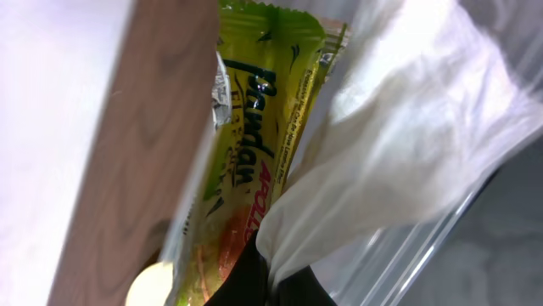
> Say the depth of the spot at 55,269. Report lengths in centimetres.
43.4 cm
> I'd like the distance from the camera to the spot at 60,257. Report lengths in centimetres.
42.3 cm
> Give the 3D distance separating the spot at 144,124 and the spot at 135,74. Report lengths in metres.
0.060 m
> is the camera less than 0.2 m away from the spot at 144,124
no
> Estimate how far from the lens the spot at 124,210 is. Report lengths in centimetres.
35.2 cm
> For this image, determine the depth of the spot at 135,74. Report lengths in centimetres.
32.2 cm
